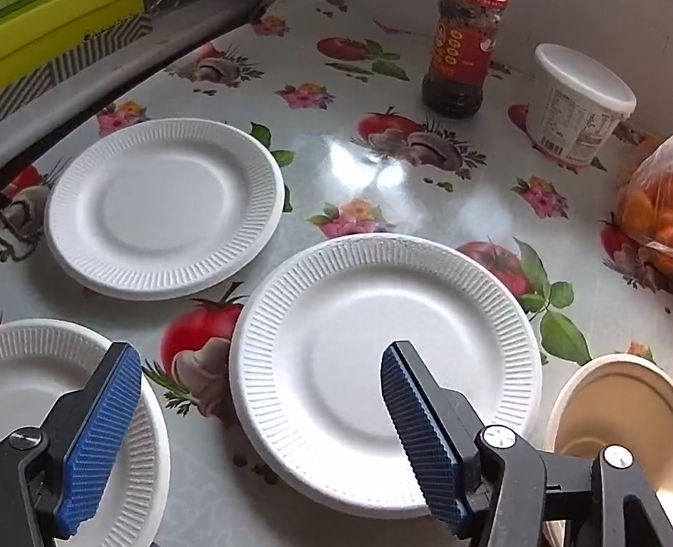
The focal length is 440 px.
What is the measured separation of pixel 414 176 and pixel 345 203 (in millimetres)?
71

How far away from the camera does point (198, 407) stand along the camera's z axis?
223 millimetres

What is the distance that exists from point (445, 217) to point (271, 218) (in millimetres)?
134

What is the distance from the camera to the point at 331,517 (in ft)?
0.650

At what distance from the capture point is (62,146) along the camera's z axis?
0.331m

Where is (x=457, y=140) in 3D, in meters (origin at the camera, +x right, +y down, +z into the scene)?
(0.119, -0.123, 0.396)

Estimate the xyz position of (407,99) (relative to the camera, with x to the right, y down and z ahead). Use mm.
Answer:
(79, -179, 433)

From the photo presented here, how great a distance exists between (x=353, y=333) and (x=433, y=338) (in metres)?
0.049

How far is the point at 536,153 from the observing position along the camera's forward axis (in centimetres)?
40.7

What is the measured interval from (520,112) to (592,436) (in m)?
0.367

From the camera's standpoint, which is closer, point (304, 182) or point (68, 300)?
point (68, 300)

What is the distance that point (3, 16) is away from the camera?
319 millimetres

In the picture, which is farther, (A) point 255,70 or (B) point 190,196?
(A) point 255,70

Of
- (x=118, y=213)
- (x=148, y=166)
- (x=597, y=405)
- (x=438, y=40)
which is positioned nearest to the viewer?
(x=597, y=405)

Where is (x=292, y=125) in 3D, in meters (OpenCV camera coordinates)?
(-0.038, -0.134, 0.380)

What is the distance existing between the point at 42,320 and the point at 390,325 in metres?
0.212

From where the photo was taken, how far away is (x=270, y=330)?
246mm

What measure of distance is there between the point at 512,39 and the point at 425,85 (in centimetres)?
18.5

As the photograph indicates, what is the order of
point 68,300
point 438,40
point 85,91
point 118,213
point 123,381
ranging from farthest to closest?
point 85,91 > point 438,40 > point 118,213 > point 68,300 > point 123,381

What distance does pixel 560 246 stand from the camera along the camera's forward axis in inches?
12.95

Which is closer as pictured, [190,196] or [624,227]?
[190,196]

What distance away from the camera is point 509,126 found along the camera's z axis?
43.1cm

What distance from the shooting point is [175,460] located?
0.204 meters
